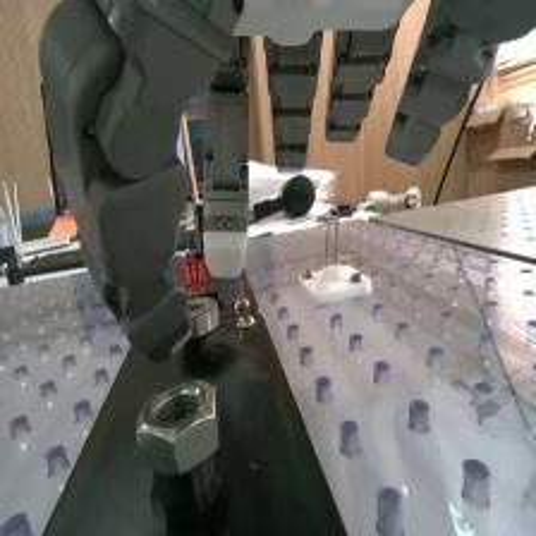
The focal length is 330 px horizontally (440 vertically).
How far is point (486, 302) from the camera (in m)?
0.169
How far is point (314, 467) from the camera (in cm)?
8.3
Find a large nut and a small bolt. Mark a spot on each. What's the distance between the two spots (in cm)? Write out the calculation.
Large nut: at (180, 427), depth ≈ 7.3 cm
Small bolt: at (245, 314), depth ≈ 17.7 cm
Offset in the image plane ≈ 1.0 cm
Depth offset = 17.7 - 7.3 = 10.4 cm
Total distance = sqrt(offset in the image plane^2 + depth offset^2) = sqrt(1.0^2 + 10.4^2) = 10.4 cm
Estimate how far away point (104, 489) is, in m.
0.086
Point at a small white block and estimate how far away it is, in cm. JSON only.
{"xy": [336, 283], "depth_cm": 20.6}
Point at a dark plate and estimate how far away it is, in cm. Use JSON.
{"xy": [257, 448], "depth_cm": 9.1}
